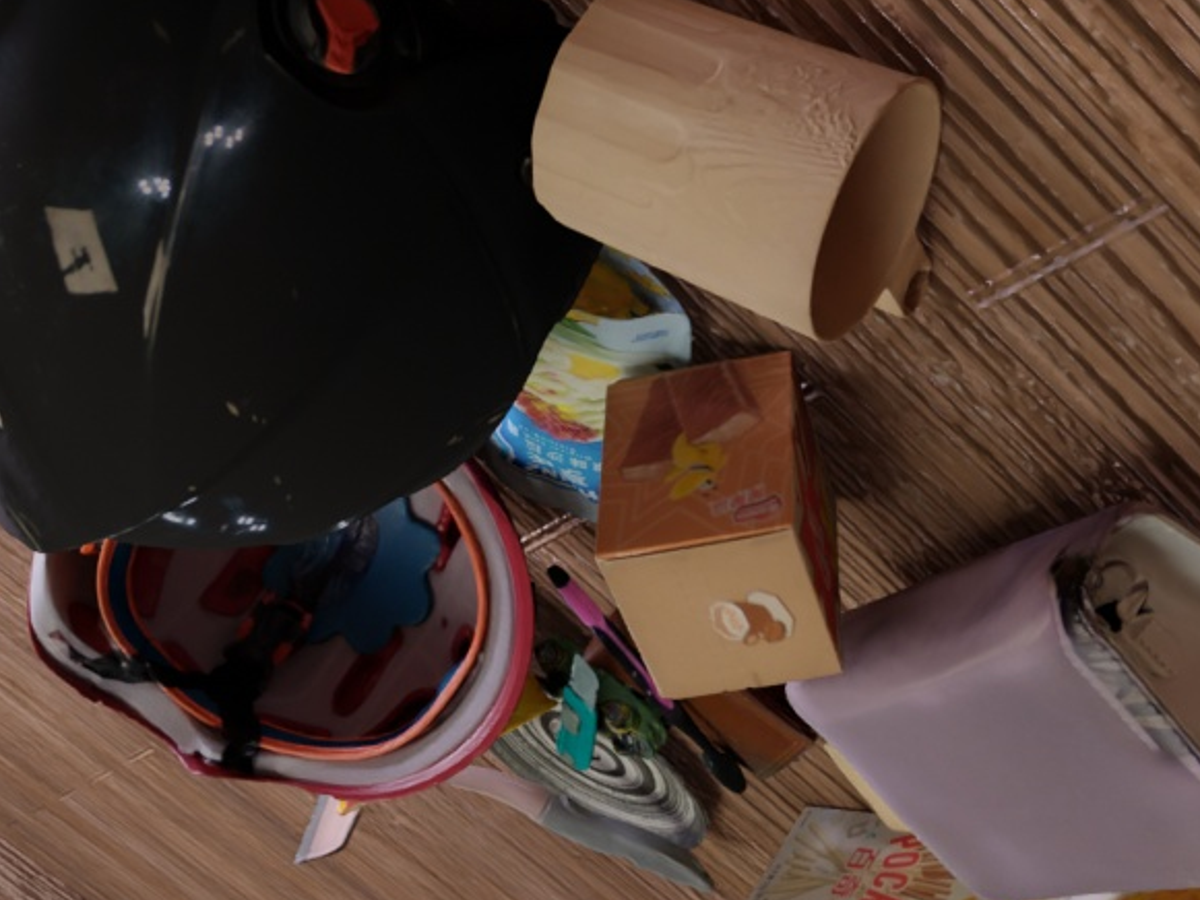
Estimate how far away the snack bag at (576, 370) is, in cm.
82.0
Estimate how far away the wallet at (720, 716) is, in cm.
98.7
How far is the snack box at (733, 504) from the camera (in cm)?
75.0
